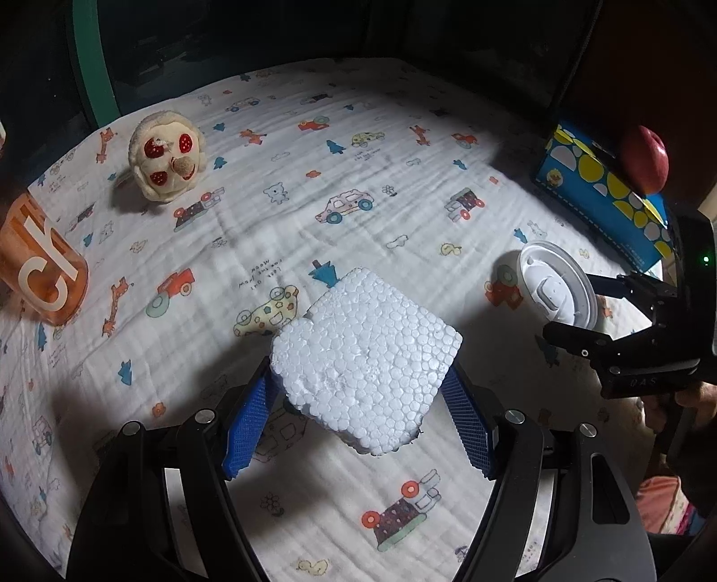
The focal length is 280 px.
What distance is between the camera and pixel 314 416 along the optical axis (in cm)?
8.8

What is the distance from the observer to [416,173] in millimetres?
260

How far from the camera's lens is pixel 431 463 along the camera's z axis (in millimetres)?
135

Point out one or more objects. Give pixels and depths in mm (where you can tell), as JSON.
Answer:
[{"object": "lid", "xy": [555, 286], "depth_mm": 207}, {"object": "red apple", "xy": [645, 159]}, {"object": "plush toy", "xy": [166, 154], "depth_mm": 168}, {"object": "white styrofoam block", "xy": [365, 358], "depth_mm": 99}]

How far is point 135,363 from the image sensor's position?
0.140 meters

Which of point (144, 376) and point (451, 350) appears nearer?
point (451, 350)

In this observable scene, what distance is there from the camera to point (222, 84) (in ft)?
1.046

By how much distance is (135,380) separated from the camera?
0.441 ft

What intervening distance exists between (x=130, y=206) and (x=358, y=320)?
28.3 cm

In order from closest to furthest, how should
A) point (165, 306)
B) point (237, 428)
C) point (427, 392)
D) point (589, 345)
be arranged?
point (237, 428), point (427, 392), point (589, 345), point (165, 306)

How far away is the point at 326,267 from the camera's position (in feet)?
0.636

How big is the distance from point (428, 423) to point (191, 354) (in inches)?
6.09

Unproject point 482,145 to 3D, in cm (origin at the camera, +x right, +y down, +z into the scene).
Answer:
(16.6, -19.6, 31.4)

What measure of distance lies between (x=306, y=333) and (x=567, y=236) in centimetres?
30.4

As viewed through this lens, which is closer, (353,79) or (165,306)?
(165,306)

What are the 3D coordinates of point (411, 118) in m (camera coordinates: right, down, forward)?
(0.071, -0.237, 0.328)

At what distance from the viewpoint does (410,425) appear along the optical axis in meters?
0.089

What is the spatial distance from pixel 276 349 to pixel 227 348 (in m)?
0.082
